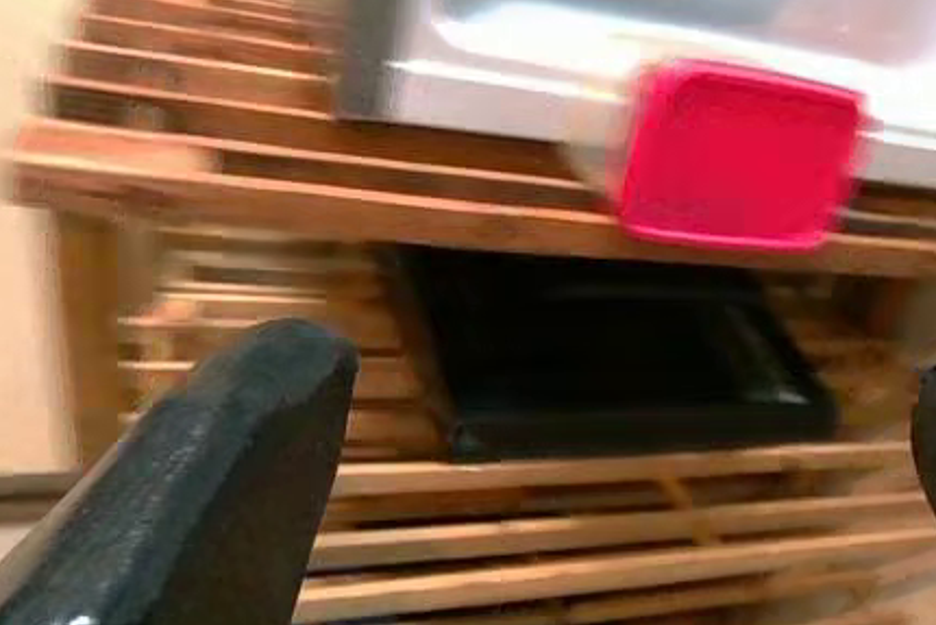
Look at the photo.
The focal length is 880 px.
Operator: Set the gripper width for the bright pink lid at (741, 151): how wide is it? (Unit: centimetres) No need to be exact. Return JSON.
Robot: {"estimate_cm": 6}
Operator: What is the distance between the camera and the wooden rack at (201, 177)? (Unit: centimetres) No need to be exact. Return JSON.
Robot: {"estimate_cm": 26}
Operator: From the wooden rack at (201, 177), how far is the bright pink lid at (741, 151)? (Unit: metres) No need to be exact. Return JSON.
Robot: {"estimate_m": 0.17}
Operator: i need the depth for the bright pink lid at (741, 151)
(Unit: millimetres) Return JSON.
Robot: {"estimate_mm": 296}
